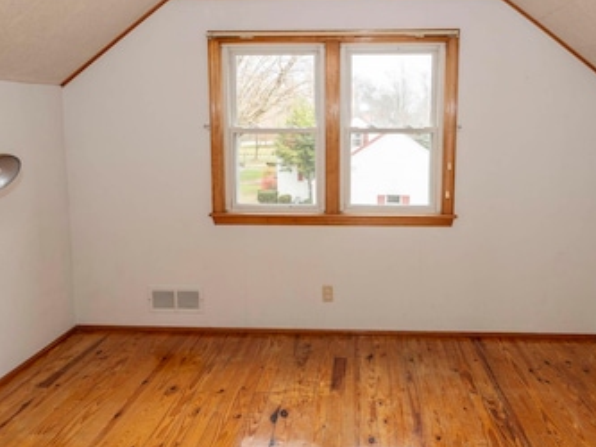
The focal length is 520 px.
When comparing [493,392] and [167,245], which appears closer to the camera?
[493,392]

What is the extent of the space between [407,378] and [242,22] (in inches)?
101

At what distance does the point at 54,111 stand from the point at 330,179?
6.37 feet

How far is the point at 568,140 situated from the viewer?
3.34 metres

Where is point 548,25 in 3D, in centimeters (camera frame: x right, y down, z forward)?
(162, -128, 311)

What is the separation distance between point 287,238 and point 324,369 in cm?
95

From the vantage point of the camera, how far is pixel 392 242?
3639 millimetres

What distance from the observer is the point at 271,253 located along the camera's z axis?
3.78 m

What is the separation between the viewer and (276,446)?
2.57 meters

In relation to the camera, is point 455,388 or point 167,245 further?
point 167,245

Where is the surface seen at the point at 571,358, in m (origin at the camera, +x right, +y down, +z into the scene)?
(1.84, 0.90, 3.32)

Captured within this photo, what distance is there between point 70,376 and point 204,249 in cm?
113

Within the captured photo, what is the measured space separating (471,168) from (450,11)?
107 cm

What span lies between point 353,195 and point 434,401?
59.1 inches

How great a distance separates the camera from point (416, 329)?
147 inches

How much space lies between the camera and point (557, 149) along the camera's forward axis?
11.0 feet

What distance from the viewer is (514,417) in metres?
2.69

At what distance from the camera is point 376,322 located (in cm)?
378

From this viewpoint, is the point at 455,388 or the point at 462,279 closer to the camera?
the point at 455,388

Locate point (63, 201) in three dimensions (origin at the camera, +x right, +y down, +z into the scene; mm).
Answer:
(-1632, -169, 3866)

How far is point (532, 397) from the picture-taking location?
286 cm
